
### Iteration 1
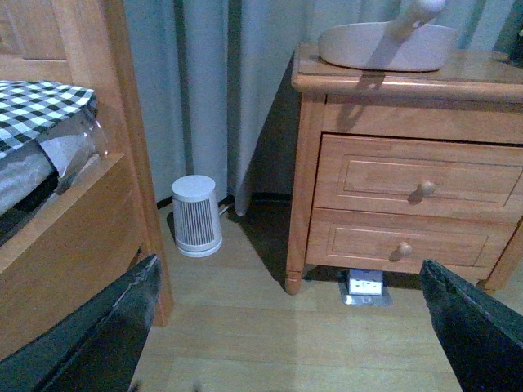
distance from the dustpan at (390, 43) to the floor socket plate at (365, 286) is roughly 50.0 centimeters
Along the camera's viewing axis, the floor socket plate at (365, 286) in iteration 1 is 73.5 centimeters out.

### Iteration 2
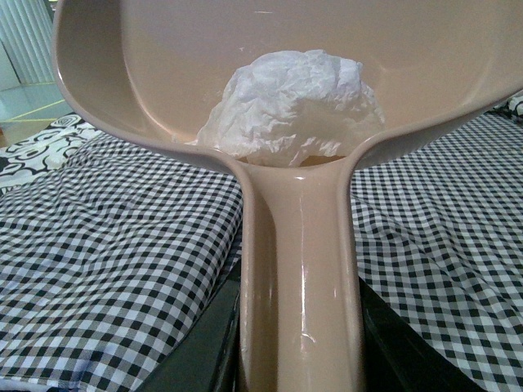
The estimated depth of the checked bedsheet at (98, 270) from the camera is 44.1 centimeters.
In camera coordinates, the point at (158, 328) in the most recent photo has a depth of 35.1 centimeters.
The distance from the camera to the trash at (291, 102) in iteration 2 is 11.4 centimeters.
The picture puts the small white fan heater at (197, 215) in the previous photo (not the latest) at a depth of 83.0 centimeters.
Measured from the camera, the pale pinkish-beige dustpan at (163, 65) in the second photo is 19.2 centimeters away.
